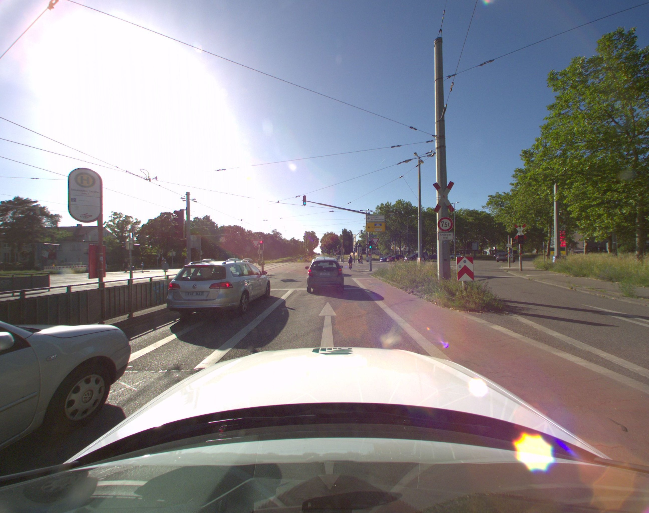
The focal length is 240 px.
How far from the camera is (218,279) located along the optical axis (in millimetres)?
6044

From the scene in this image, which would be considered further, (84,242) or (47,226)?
(84,242)

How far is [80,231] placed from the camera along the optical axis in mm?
72343

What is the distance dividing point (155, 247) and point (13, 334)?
261ft

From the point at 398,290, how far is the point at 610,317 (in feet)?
20.8

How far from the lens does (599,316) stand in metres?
6.14

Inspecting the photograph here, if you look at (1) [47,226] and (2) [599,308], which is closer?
(2) [599,308]

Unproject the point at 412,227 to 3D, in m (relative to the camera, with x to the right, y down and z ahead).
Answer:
(24.15, -7.85, 70.06)

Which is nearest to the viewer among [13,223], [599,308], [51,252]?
[599,308]

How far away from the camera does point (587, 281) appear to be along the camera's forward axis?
12.0 metres

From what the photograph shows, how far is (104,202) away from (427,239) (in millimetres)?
76920

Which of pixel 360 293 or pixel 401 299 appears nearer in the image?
pixel 401 299

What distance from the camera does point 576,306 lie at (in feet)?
23.8

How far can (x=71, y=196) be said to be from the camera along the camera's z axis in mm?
5310

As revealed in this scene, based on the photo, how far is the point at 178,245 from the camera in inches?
2285

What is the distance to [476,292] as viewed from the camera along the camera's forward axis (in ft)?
25.0

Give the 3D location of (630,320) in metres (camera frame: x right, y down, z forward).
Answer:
(7.09, 1.52, 5.71)

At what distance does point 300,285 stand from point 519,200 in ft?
114

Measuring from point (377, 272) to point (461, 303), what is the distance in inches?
419

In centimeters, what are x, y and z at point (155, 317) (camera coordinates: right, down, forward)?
(-462, 166, 646)

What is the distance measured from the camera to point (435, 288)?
8652 mm

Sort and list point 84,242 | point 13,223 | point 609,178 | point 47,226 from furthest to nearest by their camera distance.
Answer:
point 84,242, point 47,226, point 13,223, point 609,178

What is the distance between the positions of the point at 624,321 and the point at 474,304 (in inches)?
118
